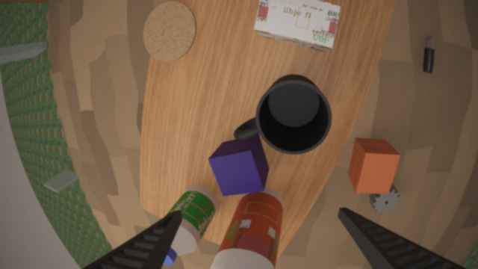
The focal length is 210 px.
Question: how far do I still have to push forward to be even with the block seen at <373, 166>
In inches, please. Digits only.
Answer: 4.3

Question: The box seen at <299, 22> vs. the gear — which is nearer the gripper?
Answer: box

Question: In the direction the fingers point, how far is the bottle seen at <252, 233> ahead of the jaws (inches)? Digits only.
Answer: 4.2

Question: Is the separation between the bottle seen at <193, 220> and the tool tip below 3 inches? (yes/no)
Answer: No

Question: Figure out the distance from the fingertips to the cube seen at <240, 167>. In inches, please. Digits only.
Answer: 5.6

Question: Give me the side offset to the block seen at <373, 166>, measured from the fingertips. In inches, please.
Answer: right by 5.5

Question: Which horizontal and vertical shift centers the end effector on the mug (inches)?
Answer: right by 1.9 / up by 1.4

